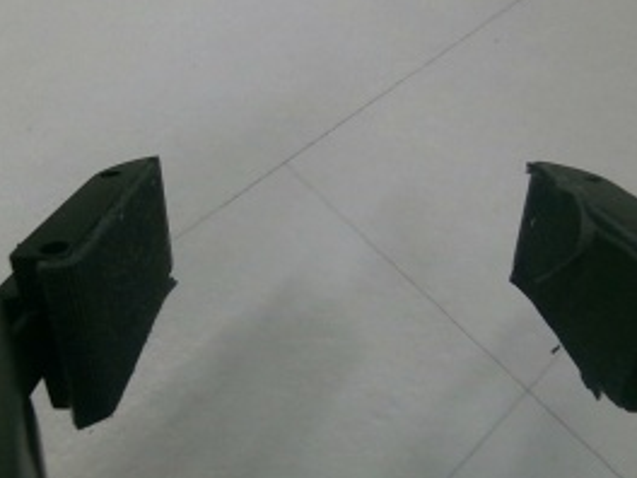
### Has point [39, 329] got more than 3 centimetres of space between it and the camera? Return a boolean.
True

### please estimate depth for point [452, 136]
16.8 centimetres.

### Compute the depth of point [199, 78] in camera coordinates.
17.7 centimetres.

### closer to camera: point [150, 42] or point [80, 397]?
Point [80, 397].

### Distance from point [259, 66] to point [39, 329]?
13.0 centimetres.

### What's the camera depth reading for point [573, 269]?
9.2 centimetres.

### Straight-line distance, point [199, 78] to point [150, 42]?
2.6 centimetres.

